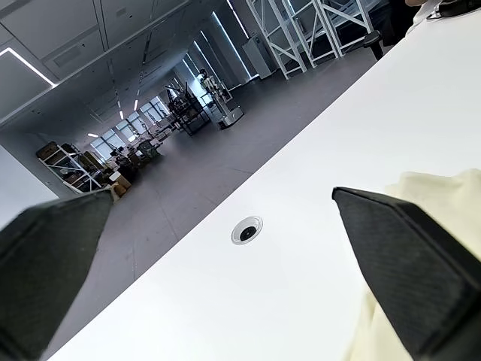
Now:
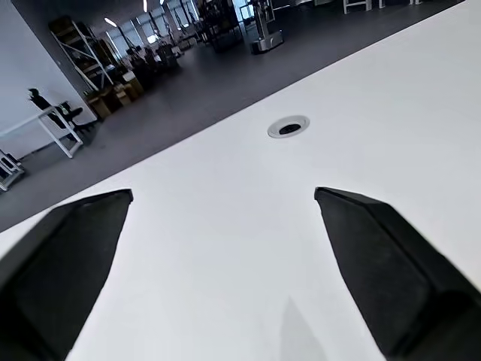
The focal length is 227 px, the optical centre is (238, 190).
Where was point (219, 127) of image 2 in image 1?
[197, 227]
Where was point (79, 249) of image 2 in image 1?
on the gripper
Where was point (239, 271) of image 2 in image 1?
out of view
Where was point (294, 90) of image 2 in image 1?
[253, 178]
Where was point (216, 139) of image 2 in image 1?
[195, 242]
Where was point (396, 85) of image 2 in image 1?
[328, 165]
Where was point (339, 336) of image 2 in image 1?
out of view
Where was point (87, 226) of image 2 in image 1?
on the gripper
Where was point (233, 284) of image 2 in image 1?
out of view
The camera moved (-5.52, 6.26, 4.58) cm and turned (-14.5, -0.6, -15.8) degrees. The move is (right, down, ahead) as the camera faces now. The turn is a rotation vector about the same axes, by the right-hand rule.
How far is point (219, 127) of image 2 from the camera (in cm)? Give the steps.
Same point in image 1: (197, 227)
Lens distortion: small
Corrected for the turn = (197, 227) rotated by (14.5, 0.6, 15.8) degrees = (199, 158)
Disparity in y = 158 - 127 = 31 px
Pixels from centre = 158 - 190 = -32 px
Depth = (focal length × move down - pixels from centre × move ahead) / disparity = (227 × 6.26 - (-32) × 4.58) / 31 = (1421.02 - (-146.56)) / 31 = 1567.58 / 31 = 50.6 cm
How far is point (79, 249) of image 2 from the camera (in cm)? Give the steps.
Same point in image 1: it moves with the camera, so can't triangulate
Depth by eye ≈ 6.7 cm
